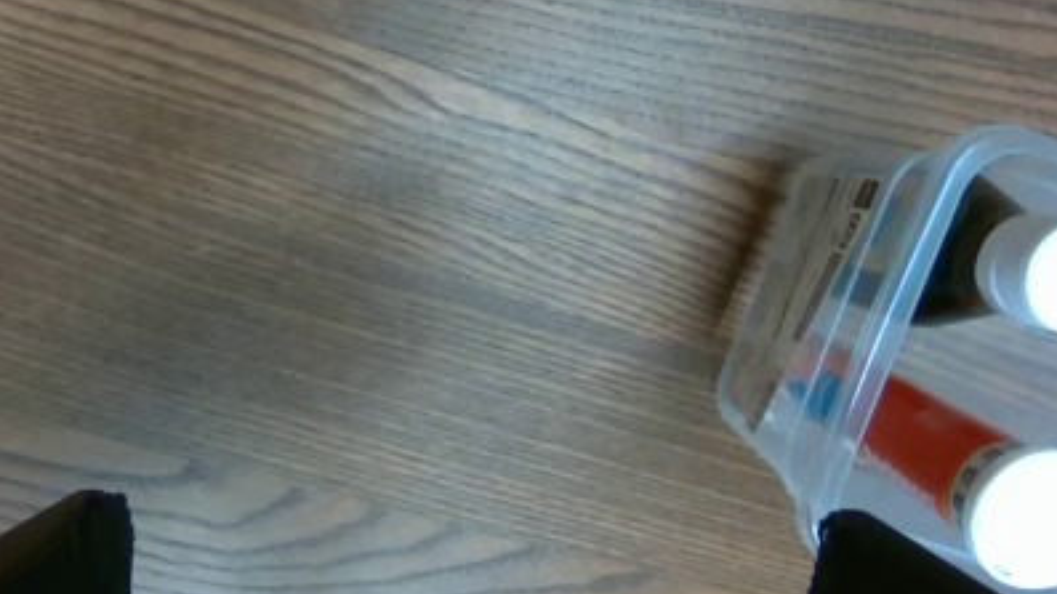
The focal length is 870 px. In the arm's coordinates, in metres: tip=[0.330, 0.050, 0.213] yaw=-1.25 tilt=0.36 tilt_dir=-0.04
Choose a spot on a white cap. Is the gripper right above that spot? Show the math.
White cap: at (1055, 267)
Going straight down, the gripper lands at: (386, 256)
Offset right in the image ≈ 0.163 m
Offset up in the image ≈ 0.012 m
Image right, in the arm's axes = (cos(yaw), sin(yaw)) = (cos(-1.25), sin(-1.25)) = (0.315, -0.949)
Image up, in the arm's axes = (-sin(yaw), cos(yaw)) = (0.949, 0.315)
Move = offset right * image right + offset up * image up = 0.163 * (0.315, -0.949) + 0.012 * (0.949, 0.315) = (0.063, -0.151) m
Target = tip + move = (0.330, 0.050) + (0.063, -0.151) = (0.393, -0.101) m
Length of the move = sqrt(0.063^2 + (-0.151)^2) = 0.164 m
Lined up (within 0.02 m)? 0.164 >= 0.02, so no
